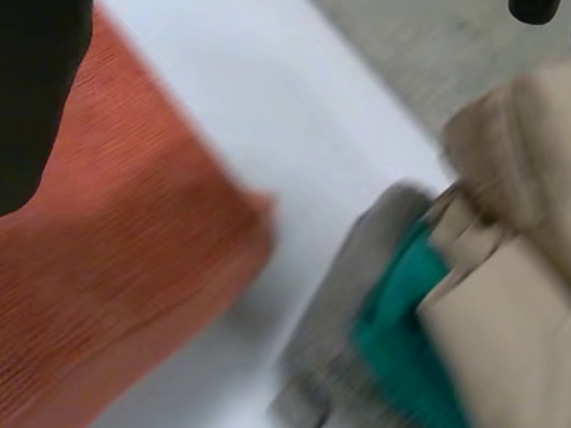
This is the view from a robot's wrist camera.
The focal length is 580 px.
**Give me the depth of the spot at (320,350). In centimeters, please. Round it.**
around 24 cm

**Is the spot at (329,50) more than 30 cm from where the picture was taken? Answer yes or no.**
yes

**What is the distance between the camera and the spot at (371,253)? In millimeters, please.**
around 302 mm

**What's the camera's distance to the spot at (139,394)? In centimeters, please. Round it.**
around 23 cm

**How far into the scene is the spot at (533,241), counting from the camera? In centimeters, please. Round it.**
around 21 cm

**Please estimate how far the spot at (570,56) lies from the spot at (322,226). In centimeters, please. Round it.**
around 36 cm

